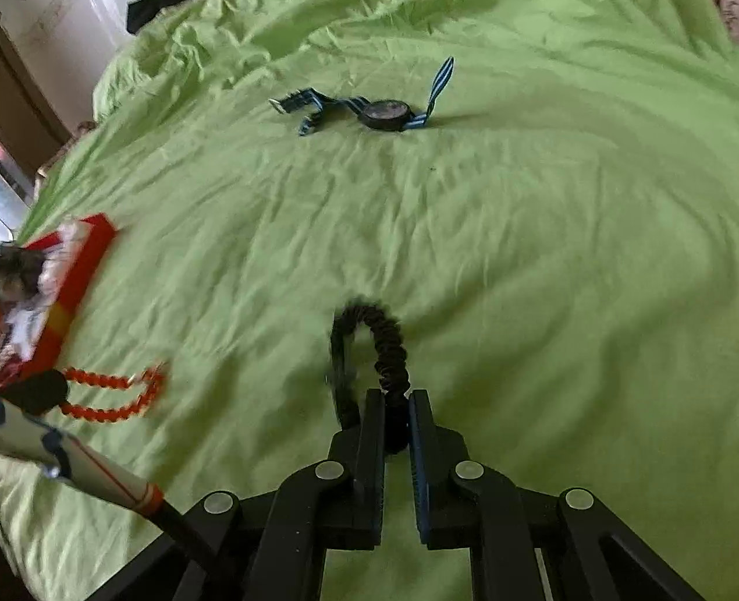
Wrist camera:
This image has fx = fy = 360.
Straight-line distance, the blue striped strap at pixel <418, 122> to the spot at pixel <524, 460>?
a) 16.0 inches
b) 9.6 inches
b)

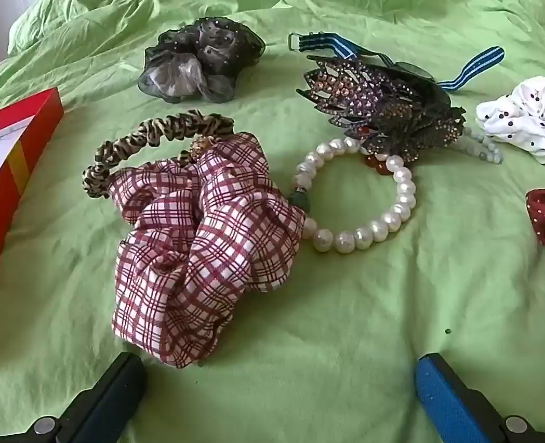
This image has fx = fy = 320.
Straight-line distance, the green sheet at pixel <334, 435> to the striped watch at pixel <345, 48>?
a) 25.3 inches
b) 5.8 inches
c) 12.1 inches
c)

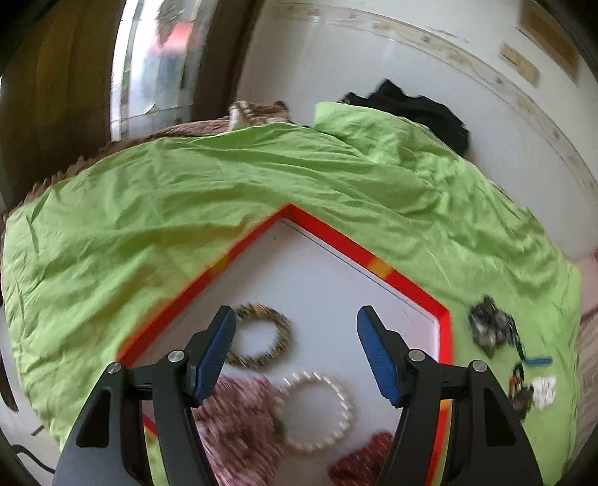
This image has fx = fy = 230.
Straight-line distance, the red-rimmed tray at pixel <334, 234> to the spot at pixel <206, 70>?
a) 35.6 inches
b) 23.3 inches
a)

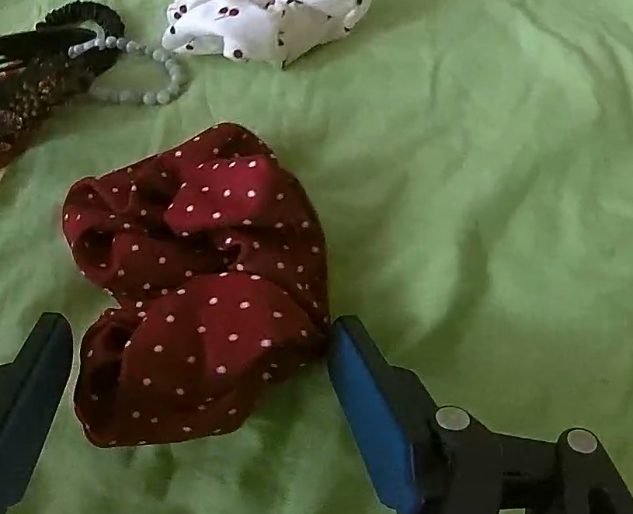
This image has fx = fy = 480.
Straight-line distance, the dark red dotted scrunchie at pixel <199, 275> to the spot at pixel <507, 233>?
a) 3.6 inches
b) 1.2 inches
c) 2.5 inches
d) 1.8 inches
a)

